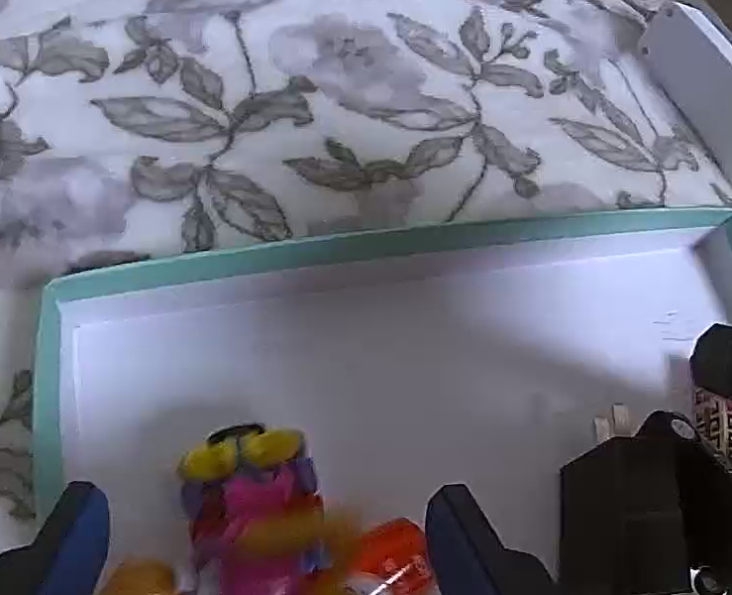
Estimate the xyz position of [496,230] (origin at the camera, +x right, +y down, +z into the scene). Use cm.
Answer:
(4.7, -2.4, 21.1)

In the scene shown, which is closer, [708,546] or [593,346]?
[708,546]

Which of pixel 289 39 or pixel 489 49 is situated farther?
pixel 489 49

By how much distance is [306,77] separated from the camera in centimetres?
26.2

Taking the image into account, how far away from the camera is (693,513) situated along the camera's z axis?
6.80 inches

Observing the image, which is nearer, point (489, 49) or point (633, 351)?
point (633, 351)

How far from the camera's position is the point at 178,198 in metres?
0.219

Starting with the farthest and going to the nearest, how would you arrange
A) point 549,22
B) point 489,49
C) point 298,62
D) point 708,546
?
1. point 549,22
2. point 489,49
3. point 298,62
4. point 708,546

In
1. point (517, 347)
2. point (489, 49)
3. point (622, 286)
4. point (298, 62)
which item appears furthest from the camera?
point (489, 49)

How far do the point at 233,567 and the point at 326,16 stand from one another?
0.259 m

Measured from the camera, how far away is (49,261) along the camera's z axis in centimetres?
19.9

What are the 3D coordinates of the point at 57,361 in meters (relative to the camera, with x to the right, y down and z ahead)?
(-0.091, 0.019, 0.164)

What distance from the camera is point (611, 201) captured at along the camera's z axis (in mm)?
268

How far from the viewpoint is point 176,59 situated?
0.834 ft

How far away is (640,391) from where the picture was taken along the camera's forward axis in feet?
0.728

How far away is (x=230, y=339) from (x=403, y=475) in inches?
2.84

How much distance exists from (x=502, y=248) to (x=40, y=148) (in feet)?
0.617

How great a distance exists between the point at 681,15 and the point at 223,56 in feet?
0.854

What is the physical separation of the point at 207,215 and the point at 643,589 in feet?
0.631

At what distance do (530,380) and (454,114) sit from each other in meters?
0.127

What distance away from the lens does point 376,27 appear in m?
0.288

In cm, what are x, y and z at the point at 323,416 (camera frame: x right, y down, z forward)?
(-1.3, 3.8, 19.2)

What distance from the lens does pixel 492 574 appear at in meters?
0.087
